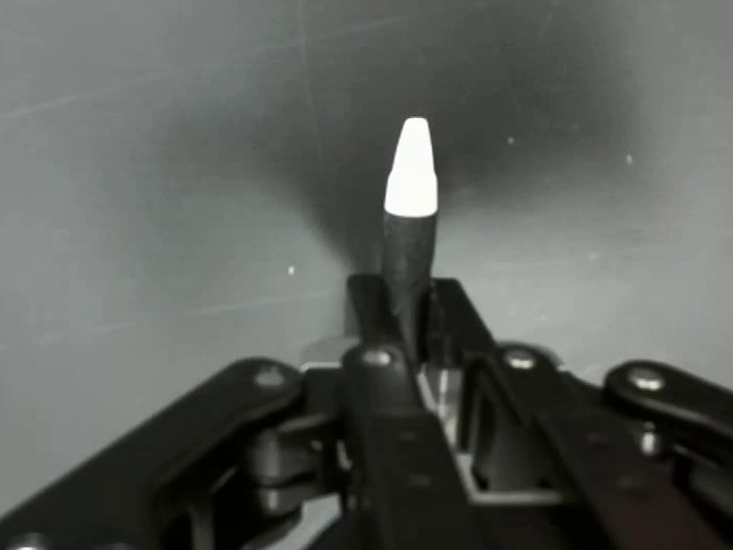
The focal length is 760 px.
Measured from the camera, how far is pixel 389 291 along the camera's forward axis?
175mm

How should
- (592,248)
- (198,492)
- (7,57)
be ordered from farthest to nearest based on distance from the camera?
(592,248), (7,57), (198,492)

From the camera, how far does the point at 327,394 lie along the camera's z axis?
0.128 m

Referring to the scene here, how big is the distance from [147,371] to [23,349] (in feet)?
0.121

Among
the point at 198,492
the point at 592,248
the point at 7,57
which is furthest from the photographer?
the point at 592,248

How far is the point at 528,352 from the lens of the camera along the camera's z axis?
0.135m

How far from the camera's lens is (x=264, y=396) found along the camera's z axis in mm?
115

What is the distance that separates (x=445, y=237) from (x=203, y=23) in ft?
0.269

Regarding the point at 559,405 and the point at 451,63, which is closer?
the point at 559,405

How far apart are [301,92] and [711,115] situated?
98mm

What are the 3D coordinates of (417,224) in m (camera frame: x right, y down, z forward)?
(0.011, -0.011, 0.167)

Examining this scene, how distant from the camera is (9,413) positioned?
0.721 feet

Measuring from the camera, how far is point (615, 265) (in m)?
0.207

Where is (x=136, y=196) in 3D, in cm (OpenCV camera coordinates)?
(-6.1, -2.1, 19.4)

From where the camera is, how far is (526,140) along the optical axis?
0.193 metres

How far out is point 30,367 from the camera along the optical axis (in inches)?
8.41

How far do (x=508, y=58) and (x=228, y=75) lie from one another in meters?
0.068

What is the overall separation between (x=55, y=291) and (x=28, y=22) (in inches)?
2.87

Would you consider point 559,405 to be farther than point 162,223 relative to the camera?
No

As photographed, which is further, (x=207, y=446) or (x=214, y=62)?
(x=214, y=62)

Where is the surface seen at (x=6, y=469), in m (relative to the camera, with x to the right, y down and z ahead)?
(-0.112, 0.061, 0.228)

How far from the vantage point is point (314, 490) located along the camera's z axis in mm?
127
